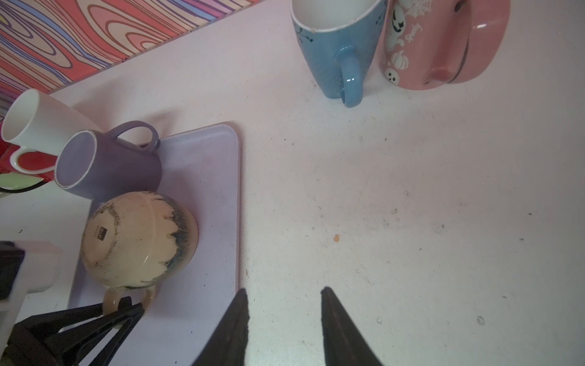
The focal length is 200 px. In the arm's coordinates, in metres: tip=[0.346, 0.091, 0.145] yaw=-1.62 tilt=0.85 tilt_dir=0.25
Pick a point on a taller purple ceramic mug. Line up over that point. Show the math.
Taller purple ceramic mug: pixel (104, 168)
Spot straight below the gripper: (318, 275)
Offset right in the image ≈ -0.238 m
Offset up in the image ≈ 0.115 m
Image right, in the arm's axes = (cos(yaw), sin(yaw)) = (cos(-1.62), sin(-1.62)) = (-0.049, -0.999)
Image up, in the arm's axes = (-sin(yaw), cos(yaw)) = (0.999, -0.049)
Move = offset right · image right + offset up · image up = -0.238 · (-0.049, -0.999) + 0.115 · (0.999, -0.049) = (0.127, 0.232) m
Target = tip + move = (0.346, 0.091) + (0.127, 0.232) = (0.473, 0.323) m
Distance to move = √(0.127² + 0.232²) = 0.264 m
Lined up before moving (within 0.02 m)? 0.264 ≥ 0.02, so no
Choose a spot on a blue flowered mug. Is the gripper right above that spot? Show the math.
Blue flowered mug: pixel (336, 52)
Spot straight below the gripper: (318, 275)
Offset right in the image ≈ 0.041 m
Offset up in the image ≈ 0.173 m
Image right, in the arm's axes = (cos(yaw), sin(yaw)) = (cos(-1.62), sin(-1.62)) = (-0.049, -0.999)
Image up, in the arm's axes = (-sin(yaw), cos(yaw)) = (0.999, -0.049)
Move = offset right · image right + offset up · image up = 0.041 · (-0.049, -0.999) + 0.173 · (0.999, -0.049) = (0.171, -0.049) m
Target = tip + move = (0.346, 0.091) + (0.171, -0.049) = (0.517, 0.042) m
Distance to move = √(0.171² + (-0.049)²) = 0.178 m
Lined up (within 0.02 m)? 0.178 ≥ 0.02, so no
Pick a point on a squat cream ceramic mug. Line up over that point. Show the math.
Squat cream ceramic mug: pixel (141, 234)
Spot straight below the gripper: (318, 275)
Offset right in the image ≈ -0.158 m
Offset up in the image ≈ 0.039 m
Image right, in the arm's axes = (cos(yaw), sin(yaw)) = (cos(-1.62), sin(-1.62)) = (-0.049, -0.999)
Image up, in the arm's axes = (-sin(yaw), cos(yaw)) = (0.999, -0.049)
Move = offset right · image right + offset up · image up = -0.158 · (-0.049, -0.999) + 0.039 · (0.999, -0.049) = (0.047, 0.156) m
Target = tip + move = (0.346, 0.091) + (0.047, 0.156) = (0.393, 0.247) m
Distance to move = √(0.047² + 0.156²) = 0.163 m
Lined up before moving (within 0.02 m)? 0.163 ≥ 0.02, so no
